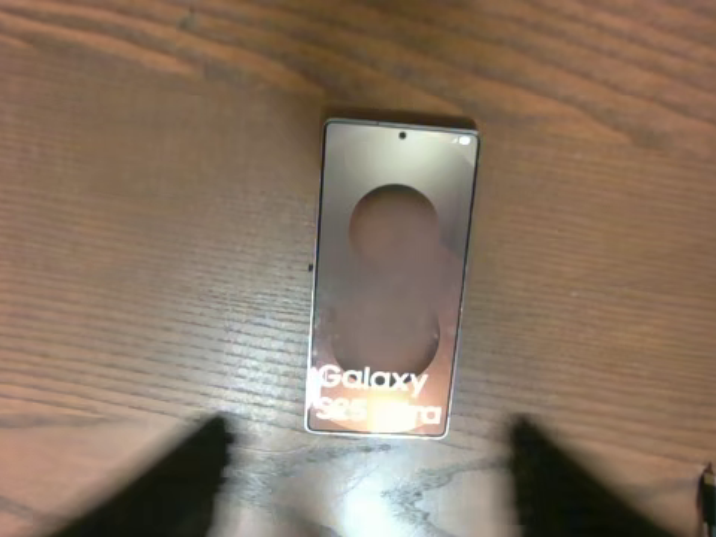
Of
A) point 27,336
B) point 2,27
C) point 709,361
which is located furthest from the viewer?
point 709,361

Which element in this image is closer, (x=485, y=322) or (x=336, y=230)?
(x=336, y=230)

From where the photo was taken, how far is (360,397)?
0.840 ft

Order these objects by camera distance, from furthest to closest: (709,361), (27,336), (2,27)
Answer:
(709,361), (27,336), (2,27)

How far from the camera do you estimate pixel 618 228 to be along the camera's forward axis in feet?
0.842

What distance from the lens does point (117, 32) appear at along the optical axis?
0.742 ft

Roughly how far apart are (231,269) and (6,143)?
0.393 feet

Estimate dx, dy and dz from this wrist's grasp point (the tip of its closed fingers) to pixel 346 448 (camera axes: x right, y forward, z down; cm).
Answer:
(-0.8, 17.6, 6.7)

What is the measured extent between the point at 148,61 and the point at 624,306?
276 millimetres

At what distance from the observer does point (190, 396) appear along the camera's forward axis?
26.1 centimetres

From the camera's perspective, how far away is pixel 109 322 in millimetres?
251

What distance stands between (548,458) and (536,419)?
0.216 m

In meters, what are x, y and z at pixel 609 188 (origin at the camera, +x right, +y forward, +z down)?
(0.134, 0.253, -0.042)

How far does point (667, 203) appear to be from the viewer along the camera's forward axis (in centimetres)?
25.6

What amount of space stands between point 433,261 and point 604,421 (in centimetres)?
14.4

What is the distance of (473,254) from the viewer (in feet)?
0.838

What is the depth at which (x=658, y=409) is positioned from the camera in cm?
27.8

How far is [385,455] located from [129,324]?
0.512 ft

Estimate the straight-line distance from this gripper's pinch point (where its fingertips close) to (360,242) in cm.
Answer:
15.7

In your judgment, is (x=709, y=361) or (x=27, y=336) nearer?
(x=27, y=336)

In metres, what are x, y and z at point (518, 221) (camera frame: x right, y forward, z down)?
(0.085, 0.253, -0.025)

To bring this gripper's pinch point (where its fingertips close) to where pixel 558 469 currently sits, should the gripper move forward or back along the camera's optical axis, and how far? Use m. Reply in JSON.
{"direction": "back", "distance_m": 0.024}

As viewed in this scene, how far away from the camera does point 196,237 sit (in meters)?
0.245

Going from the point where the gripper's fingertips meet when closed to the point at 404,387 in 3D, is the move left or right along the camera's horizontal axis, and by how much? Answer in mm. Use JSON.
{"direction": "right", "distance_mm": 23}

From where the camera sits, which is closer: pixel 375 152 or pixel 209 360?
pixel 375 152

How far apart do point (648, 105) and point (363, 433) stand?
228 millimetres

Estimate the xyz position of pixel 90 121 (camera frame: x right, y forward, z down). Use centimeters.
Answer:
(-12.7, 23.3, -7.0)
